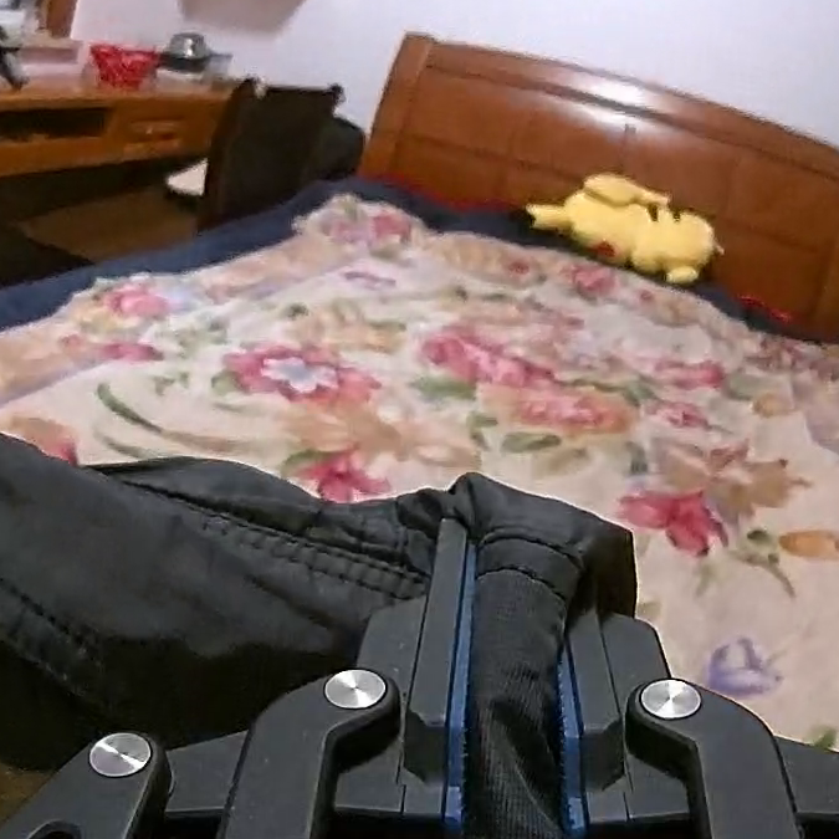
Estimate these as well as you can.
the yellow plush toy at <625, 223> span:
1.3 feet
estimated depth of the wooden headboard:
7.0 feet
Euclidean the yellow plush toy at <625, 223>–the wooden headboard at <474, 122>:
1.9 feet
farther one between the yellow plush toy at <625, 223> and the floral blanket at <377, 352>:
the yellow plush toy
